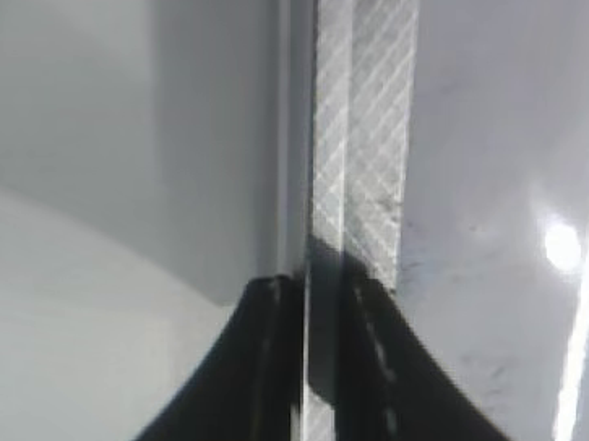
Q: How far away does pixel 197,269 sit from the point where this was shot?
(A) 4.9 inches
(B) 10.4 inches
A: (A) 4.9 inches
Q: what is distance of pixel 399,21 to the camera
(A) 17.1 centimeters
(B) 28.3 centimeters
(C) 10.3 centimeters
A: (C) 10.3 centimeters
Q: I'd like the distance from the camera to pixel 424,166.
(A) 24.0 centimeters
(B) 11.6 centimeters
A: (B) 11.6 centimeters
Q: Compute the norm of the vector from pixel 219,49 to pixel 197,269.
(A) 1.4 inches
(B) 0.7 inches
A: (A) 1.4 inches
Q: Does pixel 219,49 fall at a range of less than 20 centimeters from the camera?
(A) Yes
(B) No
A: (A) Yes
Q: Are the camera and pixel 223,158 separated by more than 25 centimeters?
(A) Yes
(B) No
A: (B) No
